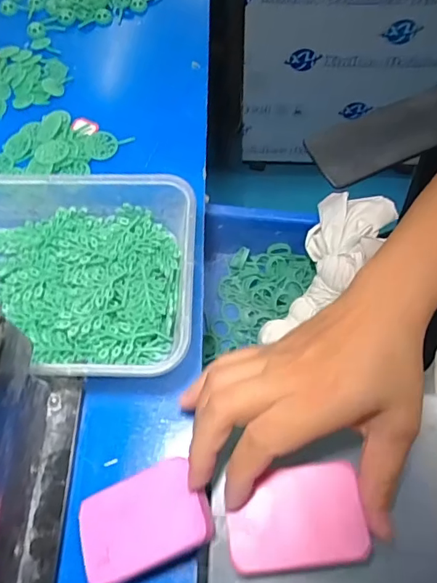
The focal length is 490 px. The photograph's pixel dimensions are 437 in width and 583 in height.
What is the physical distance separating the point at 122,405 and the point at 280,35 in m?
0.845

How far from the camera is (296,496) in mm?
268

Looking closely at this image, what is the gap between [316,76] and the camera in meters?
0.999

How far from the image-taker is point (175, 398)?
33.8cm

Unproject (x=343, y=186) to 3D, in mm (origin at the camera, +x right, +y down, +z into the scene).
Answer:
(125, -106, 480)

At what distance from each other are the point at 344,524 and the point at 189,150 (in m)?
0.307

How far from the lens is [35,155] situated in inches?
16.02

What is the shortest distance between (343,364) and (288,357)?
0.031 m

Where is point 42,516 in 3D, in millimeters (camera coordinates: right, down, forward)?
(-100, 127, 299)

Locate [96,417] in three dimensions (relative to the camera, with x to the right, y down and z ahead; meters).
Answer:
(-0.079, 0.082, 0.334)

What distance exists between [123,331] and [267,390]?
124 mm

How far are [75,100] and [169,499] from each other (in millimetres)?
355

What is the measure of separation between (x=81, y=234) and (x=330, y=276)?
232 millimetres

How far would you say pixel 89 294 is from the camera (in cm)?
34.5

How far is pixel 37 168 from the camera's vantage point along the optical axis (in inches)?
15.63

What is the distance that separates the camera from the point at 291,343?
287mm

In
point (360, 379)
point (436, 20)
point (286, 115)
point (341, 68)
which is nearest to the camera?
point (360, 379)

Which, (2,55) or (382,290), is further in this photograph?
(2,55)

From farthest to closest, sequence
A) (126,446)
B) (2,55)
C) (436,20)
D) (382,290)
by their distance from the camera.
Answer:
(436,20) > (2,55) > (126,446) > (382,290)

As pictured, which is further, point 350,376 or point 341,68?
point 341,68

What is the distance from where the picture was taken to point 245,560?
25.8 centimetres

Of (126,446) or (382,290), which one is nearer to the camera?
(382,290)

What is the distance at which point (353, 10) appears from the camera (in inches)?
33.73
